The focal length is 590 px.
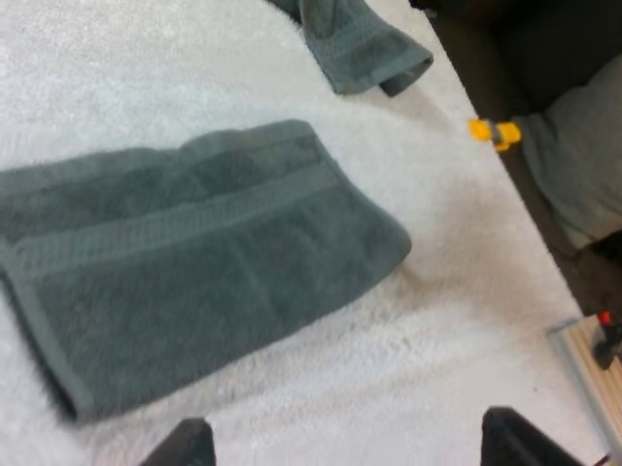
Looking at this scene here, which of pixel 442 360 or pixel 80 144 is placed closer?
pixel 80 144

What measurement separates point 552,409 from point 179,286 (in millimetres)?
342

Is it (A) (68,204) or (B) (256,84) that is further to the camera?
(B) (256,84)

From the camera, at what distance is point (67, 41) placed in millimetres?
358

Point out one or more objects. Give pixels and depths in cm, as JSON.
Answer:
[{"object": "crumpled towel", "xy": [364, 49], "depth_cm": 54.8}, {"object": "folded towel", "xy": [194, 262], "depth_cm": 34.5}]

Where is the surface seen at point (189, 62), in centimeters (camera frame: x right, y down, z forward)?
(-9.3, -12.6, 41.3)

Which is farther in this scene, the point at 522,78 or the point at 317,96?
the point at 522,78

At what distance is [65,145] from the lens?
32.8cm

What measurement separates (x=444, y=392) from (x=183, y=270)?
0.695 feet

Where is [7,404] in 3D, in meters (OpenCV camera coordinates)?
(-0.137, 0.070, 0.258)

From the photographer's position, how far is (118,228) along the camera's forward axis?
0.325m

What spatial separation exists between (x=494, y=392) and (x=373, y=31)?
0.344 metres

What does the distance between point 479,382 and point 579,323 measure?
16.6cm

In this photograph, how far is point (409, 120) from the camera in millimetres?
560

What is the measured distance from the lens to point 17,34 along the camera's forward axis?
1.112ft

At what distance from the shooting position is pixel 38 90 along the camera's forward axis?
33.1 centimetres

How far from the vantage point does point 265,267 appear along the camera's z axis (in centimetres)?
37.4

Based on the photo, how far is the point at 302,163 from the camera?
43.9cm
